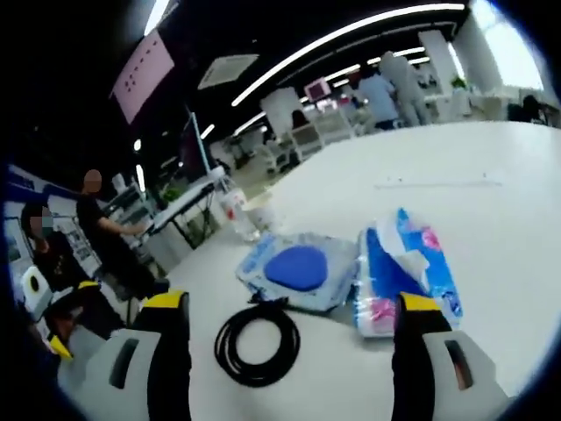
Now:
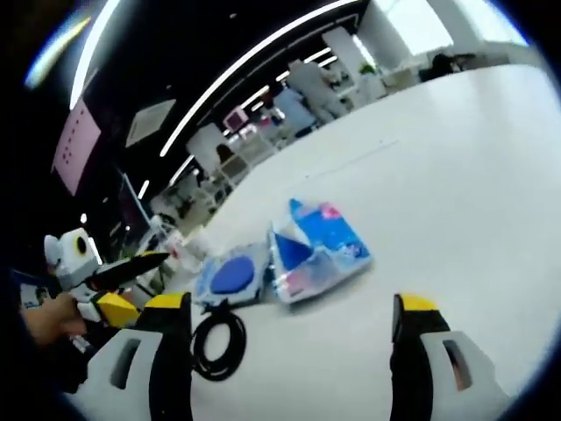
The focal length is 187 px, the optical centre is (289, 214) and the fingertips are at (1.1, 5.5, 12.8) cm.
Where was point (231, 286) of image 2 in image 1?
[294, 281]
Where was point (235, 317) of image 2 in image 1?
[289, 320]
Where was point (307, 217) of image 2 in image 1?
[409, 235]
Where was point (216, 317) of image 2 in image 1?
[261, 311]
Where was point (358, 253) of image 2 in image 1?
[454, 307]
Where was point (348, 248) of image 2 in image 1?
[447, 297]
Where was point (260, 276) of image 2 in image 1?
[340, 289]
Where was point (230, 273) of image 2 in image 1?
[295, 263]
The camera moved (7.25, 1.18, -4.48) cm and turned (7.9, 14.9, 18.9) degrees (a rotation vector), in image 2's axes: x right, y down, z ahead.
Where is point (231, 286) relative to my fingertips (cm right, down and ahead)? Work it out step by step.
Match in image 1: (294, 281)
Lens distortion: too large to triangulate
Estimated depth ≈ 26.8 cm
Right of the camera ≈ -9.1 cm
Down from the camera ≈ 11.3 cm
From the fingertips = (right, down, depth) - fingertips = (-9.1, 11.3, 26.8) - (1.1, 5.5, 12.8) = (-10.2, 5.8, 14.0) cm
Is that point where the fingertips would close? no
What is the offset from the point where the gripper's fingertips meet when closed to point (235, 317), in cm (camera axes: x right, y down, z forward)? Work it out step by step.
Match in image 1: (289, 320)
Lens distortion: too large to triangulate
Estimated depth ≈ 21.3 cm
Right of the camera ≈ -7.2 cm
Down from the camera ≈ 13.6 cm
From the fingertips = (right, down, depth) - fingertips = (-7.2, 13.6, 21.3) - (1.1, 5.5, 12.8) = (-8.3, 8.1, 8.5) cm
Is that point where the fingertips would close? no
